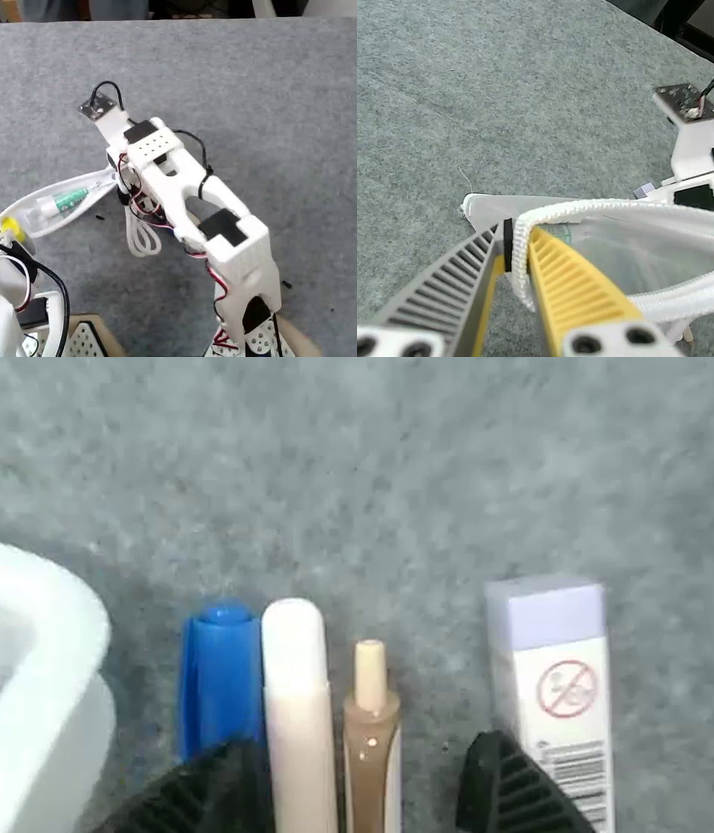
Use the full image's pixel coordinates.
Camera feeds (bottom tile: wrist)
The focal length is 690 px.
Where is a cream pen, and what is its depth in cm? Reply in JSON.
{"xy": [296, 722], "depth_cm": 11.9}
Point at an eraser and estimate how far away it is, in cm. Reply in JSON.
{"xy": [556, 698], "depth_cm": 11.3}
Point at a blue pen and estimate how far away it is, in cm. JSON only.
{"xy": [216, 683], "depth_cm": 12.0}
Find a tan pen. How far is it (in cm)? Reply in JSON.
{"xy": [371, 751], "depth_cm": 12.1}
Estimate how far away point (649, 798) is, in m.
0.129
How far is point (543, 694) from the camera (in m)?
0.113
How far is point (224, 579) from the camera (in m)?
0.118
